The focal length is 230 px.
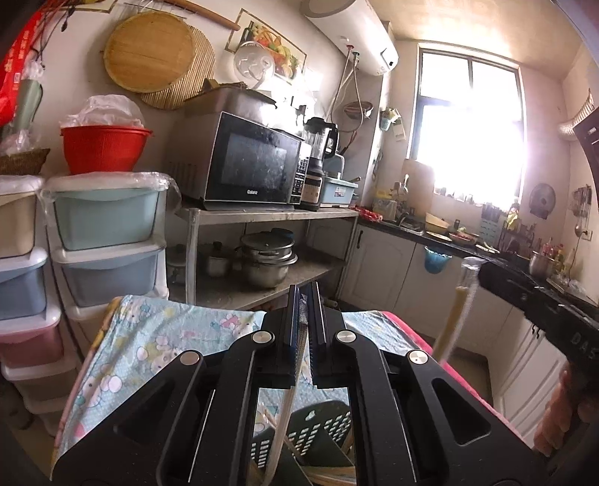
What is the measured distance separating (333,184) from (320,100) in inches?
27.59

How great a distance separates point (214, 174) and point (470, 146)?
2069mm

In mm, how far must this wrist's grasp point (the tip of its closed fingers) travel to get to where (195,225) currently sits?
507

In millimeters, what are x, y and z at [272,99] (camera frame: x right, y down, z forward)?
(-81, -432, 622)

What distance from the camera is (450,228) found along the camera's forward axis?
1.497m

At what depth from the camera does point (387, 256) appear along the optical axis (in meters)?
1.436

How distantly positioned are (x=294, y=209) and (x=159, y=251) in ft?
1.912

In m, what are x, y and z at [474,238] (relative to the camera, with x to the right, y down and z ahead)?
(1.300, -0.003, 1.349)

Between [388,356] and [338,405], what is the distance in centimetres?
17.8

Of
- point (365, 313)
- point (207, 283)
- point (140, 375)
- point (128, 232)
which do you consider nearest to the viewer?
point (140, 375)

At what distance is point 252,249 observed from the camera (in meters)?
0.907

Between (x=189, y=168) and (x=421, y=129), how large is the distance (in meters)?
2.022

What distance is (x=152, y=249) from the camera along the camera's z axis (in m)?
0.504

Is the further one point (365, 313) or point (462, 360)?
point (462, 360)

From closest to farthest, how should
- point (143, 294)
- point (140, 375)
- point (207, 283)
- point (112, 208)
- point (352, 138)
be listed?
point (140, 375) < point (112, 208) < point (143, 294) < point (207, 283) < point (352, 138)

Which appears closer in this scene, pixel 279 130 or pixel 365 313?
pixel 365 313

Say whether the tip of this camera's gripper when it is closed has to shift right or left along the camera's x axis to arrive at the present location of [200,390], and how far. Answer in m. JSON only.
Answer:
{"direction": "left", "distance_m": 0.030}

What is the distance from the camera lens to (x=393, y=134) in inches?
70.24

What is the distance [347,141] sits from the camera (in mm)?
1680

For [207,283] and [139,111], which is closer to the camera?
[139,111]

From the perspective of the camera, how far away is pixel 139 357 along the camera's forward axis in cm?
30.7

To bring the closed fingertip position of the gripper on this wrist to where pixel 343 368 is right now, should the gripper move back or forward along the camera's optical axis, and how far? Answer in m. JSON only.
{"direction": "back", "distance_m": 0.066}

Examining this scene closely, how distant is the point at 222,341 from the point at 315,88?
155.4 cm

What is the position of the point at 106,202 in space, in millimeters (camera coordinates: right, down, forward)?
(-426, -81, 375)

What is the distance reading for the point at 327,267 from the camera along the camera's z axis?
1.396 metres

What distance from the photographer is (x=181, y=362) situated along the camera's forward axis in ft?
0.200

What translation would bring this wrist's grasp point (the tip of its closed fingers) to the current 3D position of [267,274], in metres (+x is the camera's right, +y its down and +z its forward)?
(-0.127, 0.110, 0.804)
